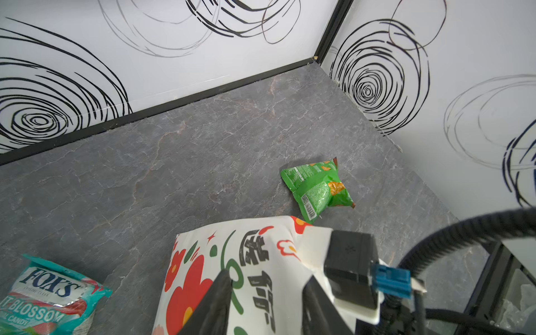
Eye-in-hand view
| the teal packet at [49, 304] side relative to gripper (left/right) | left |
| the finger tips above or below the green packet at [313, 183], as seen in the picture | below |
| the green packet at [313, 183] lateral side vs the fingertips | right |
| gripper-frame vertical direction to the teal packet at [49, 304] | down |
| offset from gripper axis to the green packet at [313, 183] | right 9.6 cm, then down 10.6 cm |
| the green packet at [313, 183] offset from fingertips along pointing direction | 26.5 cm |
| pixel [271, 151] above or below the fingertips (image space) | above |
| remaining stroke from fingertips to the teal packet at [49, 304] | 6.9 cm |
